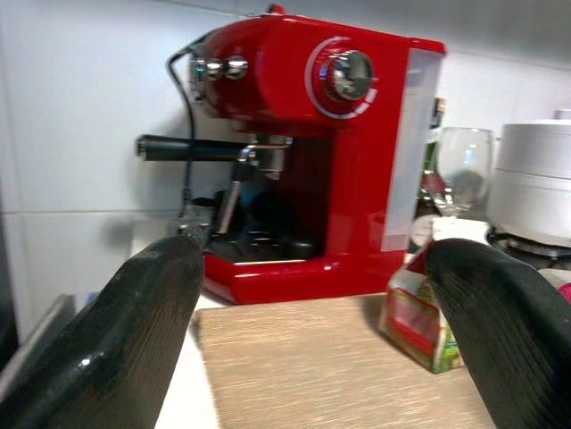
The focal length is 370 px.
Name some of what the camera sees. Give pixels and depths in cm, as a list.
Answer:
- carton (415, 308): 30.0 cm

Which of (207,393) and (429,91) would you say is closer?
(207,393)

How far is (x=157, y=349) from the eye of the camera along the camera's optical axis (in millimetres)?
70

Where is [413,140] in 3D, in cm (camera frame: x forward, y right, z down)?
(39.3, 13.9, -8.1)

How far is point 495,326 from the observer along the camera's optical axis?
0.235ft

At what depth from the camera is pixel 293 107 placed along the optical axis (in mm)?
332

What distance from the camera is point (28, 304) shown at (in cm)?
50.1

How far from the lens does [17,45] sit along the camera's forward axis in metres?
0.439

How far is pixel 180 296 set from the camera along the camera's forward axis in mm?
82

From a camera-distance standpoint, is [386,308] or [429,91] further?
[429,91]

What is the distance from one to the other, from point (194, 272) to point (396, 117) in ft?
1.084

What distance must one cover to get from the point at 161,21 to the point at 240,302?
0.385 metres

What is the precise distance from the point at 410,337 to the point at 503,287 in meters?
0.250

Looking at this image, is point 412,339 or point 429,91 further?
point 429,91

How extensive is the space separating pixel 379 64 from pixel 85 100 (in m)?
0.376

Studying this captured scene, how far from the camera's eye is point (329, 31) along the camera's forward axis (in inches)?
12.80

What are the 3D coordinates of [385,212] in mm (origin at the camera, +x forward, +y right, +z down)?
(393, 108, -3)

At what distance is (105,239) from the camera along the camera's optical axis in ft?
1.711
